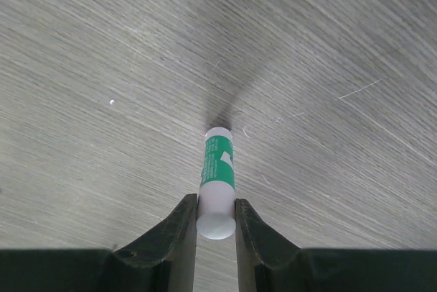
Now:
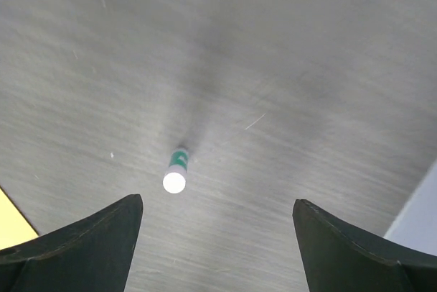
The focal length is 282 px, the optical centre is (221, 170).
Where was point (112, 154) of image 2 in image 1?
[112, 101]
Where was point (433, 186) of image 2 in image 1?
out of view
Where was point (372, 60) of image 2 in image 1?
out of view
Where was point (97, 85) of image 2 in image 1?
out of view
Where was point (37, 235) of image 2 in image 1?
out of view
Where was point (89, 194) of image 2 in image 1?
[72, 152]
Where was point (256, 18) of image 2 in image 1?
out of view
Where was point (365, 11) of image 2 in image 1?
out of view
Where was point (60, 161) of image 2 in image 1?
[24, 97]
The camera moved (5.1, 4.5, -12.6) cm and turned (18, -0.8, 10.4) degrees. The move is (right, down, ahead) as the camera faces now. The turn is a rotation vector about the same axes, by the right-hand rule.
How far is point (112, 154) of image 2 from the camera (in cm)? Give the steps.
Same point in image 1: (112, 101)
Lens distortion: small
Without the rotation = (112, 101) rotated by (-18, 0.8, -10.4) degrees = (116, 211)
Disparity in y = 211 - 154 = 57 px
Pixels from centre = 211 - 170 = 41 px
Depth = (focal length · move down - pixels from centre · move ahead) / disparity = (282 · 4.5 - 41 · (-12.6)) / 57 = (1269 - (-516.6)) / 57 = 1785.6 / 57 = 31.3 cm
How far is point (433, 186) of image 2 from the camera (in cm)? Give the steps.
Same point in image 1: out of view, so can't triangulate
Depth by eye ≈ 36.6 cm
